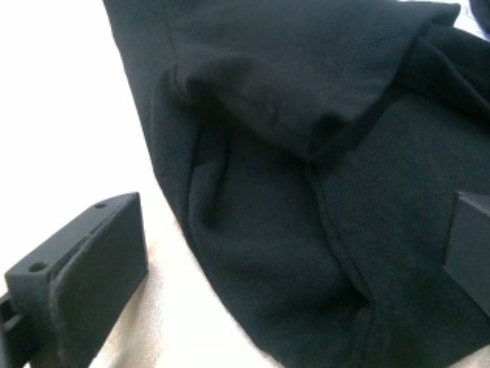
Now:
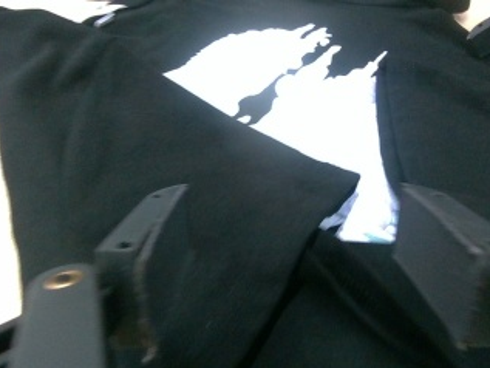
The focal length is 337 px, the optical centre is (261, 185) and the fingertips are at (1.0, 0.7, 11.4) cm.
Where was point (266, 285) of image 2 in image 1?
[377, 68]
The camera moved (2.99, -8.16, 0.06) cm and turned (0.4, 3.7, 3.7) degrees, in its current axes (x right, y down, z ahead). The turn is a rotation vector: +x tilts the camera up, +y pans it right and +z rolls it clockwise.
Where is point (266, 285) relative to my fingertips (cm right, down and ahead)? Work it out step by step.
Same point in image 1: (377, 68)
Lens distortion: small
With the camera's turn undone = (377, 68) rotated by (-0.4, -3.7, -3.7) degrees = (345, 66)
Parallax in y = 66 - 285 = -219 px
Pixels from centre = 66 - 185 = -119 px
Depth = (focal length * move down - pixels from centre * move ahead) / parallax = (337 * (-8.16) - (-119) * 0.06) / (-219) = (-2749.92 - (-7.14)) / (-219) = -2742.78 / (-219) = 12.5 cm
Right of the camera = (x - centre x) * depth / focal length = (266 - 261) * 12.5 / 337 = 0.2 cm
Down from the camera = (y - centre y) * depth / focal length = (285 - 185) * 12.5 / 337 = 3.7 cm
From the fingertips = (right, down, depth) - fingertips = (0.2, 3.7, 12.5) - (1.0, 0.7, 11.4) = (-0.8, 3.0, 1.1) cm
Is that point where the fingertips would close? no
